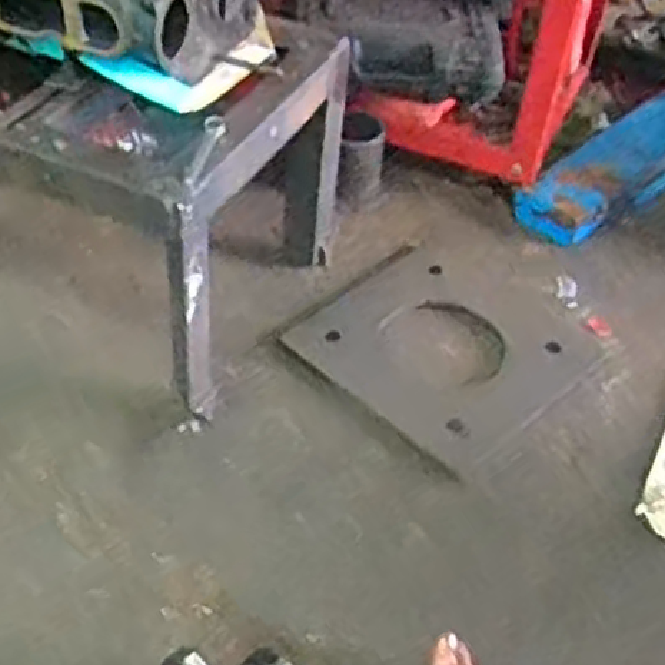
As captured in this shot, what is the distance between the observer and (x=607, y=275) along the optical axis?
150.6 centimetres

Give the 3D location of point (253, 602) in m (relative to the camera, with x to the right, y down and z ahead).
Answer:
(-0.082, 0.282, 1.015)

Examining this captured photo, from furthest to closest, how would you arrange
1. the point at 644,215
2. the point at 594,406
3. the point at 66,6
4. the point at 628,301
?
the point at 644,215
the point at 628,301
the point at 594,406
the point at 66,6

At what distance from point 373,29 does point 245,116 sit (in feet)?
1.623

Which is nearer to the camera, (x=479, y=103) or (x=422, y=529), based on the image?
(x=422, y=529)

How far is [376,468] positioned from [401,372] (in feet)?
0.506

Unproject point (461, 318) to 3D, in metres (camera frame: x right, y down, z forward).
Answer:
(0.175, -0.018, 1.378)

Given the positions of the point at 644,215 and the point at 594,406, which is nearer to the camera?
the point at 594,406

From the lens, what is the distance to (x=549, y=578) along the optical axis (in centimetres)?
108.4

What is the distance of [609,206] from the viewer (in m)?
1.586

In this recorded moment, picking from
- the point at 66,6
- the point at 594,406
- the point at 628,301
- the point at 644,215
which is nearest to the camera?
the point at 66,6

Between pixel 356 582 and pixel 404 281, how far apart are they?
1.578ft

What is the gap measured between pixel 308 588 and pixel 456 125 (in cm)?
81.1

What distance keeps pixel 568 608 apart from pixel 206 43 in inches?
28.63

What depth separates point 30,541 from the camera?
1055 mm

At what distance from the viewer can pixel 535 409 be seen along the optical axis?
4.046 feet

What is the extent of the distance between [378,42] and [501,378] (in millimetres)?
556

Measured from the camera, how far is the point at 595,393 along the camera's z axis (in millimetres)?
1255

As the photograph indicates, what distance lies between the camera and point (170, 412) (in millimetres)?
1191

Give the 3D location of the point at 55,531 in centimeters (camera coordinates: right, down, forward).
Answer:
(-30.6, 21.9, 106.7)

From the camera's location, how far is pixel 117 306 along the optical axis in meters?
1.322

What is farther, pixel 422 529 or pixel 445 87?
pixel 445 87

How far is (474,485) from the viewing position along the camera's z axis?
1.153m
